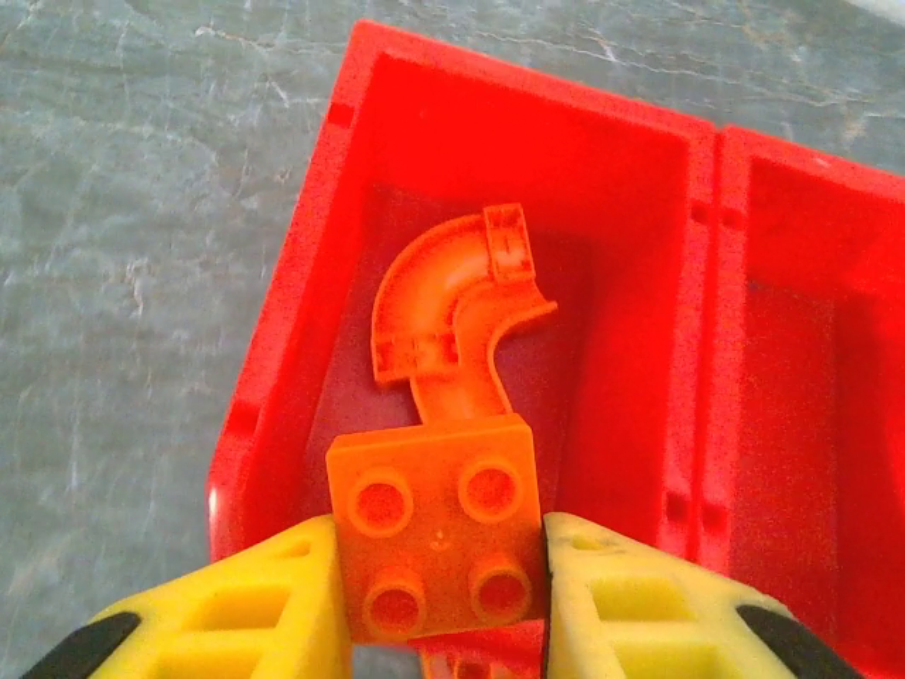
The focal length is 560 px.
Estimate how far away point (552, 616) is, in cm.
6.2
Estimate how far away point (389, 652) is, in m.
0.196
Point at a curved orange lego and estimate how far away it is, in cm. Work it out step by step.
Position in the image: (460, 286)
Endpoints: (372, 327), (551, 302)
Apparent size = sqrt((551 - 372)**2 + (327 - 302)**2) = 181 px
Physical size ~ 6.9 cm
Depth = focal length * physical size / apparent size = 560 * 6.9 / 181 = 21.3 cm
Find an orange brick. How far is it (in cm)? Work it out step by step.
Position in the image: (434, 501)
Endpoints: (425, 424), (453, 632)
Apparent size = sqrt((453 - 425)**2 + (632 - 424)**2) = 210 px
Physical size ~ 3.2 cm
Depth = focal length * physical size / apparent size = 560 * 3.2 / 210 = 8.5 cm
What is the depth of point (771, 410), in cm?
23.9
